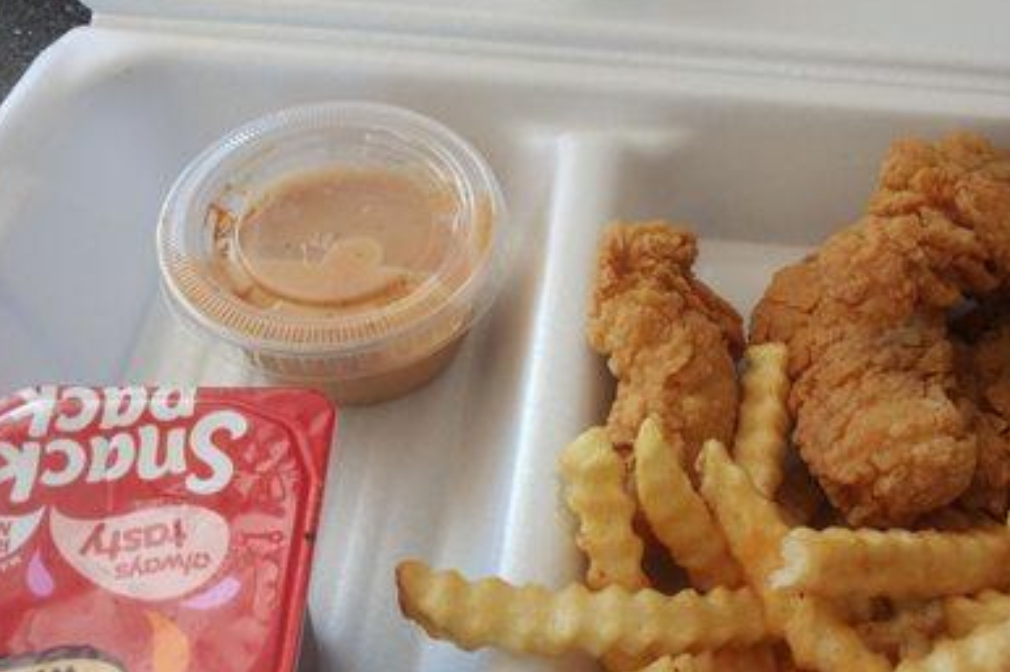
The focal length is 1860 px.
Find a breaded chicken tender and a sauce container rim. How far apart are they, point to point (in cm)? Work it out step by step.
Breaded chicken tender: at (898, 328), depth ~ 35.7 cm
Sauce container rim: at (357, 322), depth ~ 36.7 cm
Difference across the image ~ 10.5 cm
Depth difference = 36.7 - 35.7 = 1.0 cm
Straight-line distance = sqrt(difference across the image**2 + depth difference**2) = sqrt(10.5**2 + 1.0**2) = 10.5 cm
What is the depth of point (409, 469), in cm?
38.1
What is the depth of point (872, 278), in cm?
35.6
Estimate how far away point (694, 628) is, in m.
0.308
